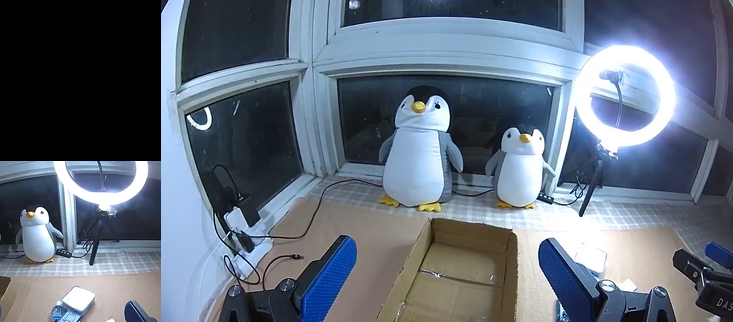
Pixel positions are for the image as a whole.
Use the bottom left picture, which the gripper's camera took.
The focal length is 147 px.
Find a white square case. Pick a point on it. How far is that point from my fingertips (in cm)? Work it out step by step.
Where the fingertips would meet: pixel (63, 298), depth ≈ 12.9 cm
White square case: pixel (78, 301), depth ≈ 36.1 cm
Forward = object depth − fingertip depth = 36.1 − 12.9 = 23.2 cm
Right of the fingertips ≈ 4.1 cm
Down from the fingertips ≈ 7.2 cm
Distance = √(forward² + right² + down²) = √(23.2² + 4.1² + 7.2²) = 24.6 cm
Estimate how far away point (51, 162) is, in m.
0.414
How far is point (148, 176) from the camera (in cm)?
44.4
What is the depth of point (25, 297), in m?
0.416
